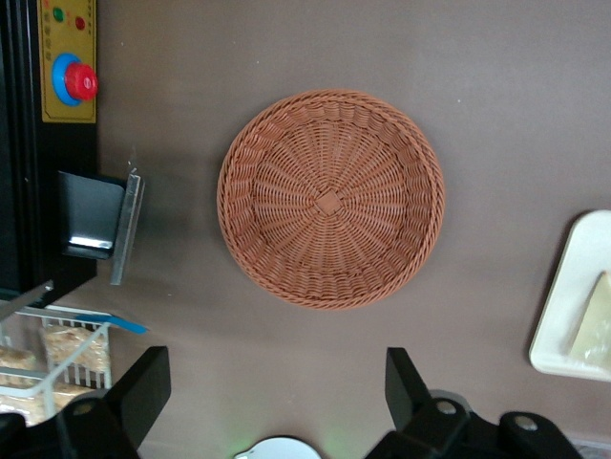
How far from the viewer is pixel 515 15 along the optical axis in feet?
1.463

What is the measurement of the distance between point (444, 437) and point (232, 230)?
0.438 m

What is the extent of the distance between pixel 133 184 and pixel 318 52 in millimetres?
288

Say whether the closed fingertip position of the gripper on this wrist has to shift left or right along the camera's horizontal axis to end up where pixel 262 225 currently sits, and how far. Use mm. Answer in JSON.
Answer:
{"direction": "left", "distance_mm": 54}

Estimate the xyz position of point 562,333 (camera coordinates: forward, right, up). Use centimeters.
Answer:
(56.6, 39.2, -15.2)

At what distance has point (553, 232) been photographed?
524mm

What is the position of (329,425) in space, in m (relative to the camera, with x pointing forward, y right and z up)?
(0.665, 0.039, -0.343)

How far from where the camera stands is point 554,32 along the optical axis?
1.471ft

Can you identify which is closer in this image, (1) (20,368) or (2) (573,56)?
(2) (573,56)

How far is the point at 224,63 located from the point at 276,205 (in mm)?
199

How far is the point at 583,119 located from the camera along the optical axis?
47.5 centimetres

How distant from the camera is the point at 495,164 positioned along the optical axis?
1.645ft

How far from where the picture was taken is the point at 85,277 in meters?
0.559

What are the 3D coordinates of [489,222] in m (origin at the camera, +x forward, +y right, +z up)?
(0.527, 0.259, 0.017)

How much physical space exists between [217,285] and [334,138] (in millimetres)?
295

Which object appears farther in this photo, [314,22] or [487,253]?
[487,253]

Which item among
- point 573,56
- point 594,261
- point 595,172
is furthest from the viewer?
point 594,261

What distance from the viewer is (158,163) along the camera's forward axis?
0.538 m

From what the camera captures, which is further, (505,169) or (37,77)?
(505,169)

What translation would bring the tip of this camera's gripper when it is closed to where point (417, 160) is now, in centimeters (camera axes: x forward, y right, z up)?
(29.4, 14.8, 14.4)

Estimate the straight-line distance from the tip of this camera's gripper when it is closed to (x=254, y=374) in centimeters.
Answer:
52.2

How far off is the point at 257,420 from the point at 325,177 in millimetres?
464

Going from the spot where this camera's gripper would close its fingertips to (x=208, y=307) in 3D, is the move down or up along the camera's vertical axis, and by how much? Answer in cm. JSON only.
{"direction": "down", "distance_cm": 6.7}

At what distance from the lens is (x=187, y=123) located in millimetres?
516

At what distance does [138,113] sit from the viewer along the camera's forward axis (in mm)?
516

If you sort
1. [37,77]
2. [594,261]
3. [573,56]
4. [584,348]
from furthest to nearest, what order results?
[584,348]
[594,261]
[573,56]
[37,77]

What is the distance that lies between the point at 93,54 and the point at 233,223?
0.925 ft
